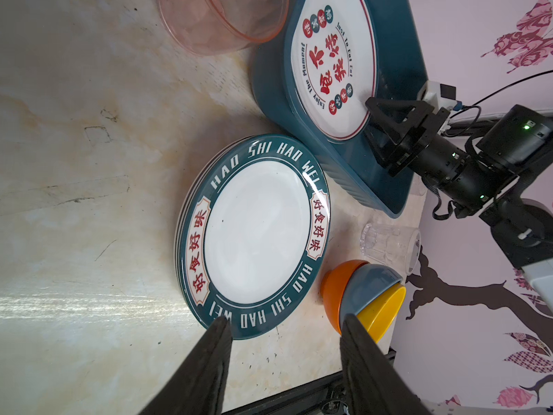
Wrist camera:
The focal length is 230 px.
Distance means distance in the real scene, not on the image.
How far is the point at <436, 391> to the point at <250, 295>?
75.2cm
With the point at <537, 60> as zero, what's the depth of the point at <436, 391>?
15.2cm
Find the distance between the point at <486, 172> and the camera.
29.7cm
